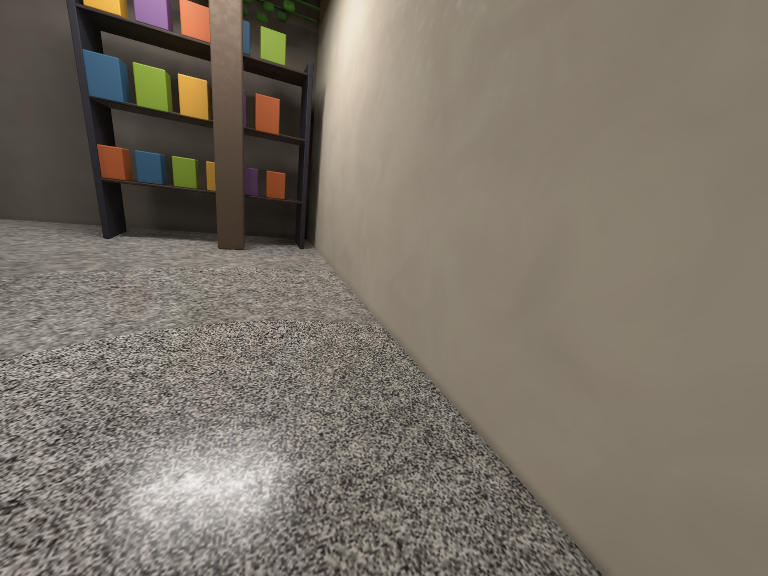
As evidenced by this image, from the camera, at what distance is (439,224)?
1.41 meters

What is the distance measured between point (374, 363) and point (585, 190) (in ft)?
3.87

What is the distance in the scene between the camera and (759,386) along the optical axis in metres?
0.52

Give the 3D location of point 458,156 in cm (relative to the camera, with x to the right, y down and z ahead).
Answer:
(32.9, -58.1, 127.8)

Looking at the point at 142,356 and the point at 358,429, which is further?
the point at 142,356

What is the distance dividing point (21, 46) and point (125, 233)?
2.00 meters

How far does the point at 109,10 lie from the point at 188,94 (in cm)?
78.3

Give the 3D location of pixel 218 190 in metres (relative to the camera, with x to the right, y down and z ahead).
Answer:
(-1.821, -1.073, 3.183)

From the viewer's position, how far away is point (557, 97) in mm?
864

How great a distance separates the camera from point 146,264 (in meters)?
2.54

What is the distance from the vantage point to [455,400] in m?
1.30

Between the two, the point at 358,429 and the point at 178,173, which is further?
the point at 178,173

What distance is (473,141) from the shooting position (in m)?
1.19

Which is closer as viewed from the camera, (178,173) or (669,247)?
(669,247)

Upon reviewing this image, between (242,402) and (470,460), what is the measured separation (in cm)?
89.7

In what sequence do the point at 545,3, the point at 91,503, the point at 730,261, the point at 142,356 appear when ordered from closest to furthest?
the point at 730,261 → the point at 91,503 → the point at 545,3 → the point at 142,356

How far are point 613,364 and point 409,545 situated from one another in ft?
2.31

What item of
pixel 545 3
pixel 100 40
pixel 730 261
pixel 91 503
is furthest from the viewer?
pixel 100 40

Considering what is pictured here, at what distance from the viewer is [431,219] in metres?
1.47

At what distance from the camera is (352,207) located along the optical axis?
261.8 centimetres

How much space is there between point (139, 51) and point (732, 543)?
5.48m

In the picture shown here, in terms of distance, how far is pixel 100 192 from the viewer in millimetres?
2996

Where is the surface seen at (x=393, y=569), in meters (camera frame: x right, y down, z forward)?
(0.023, 0.685, 0.704)
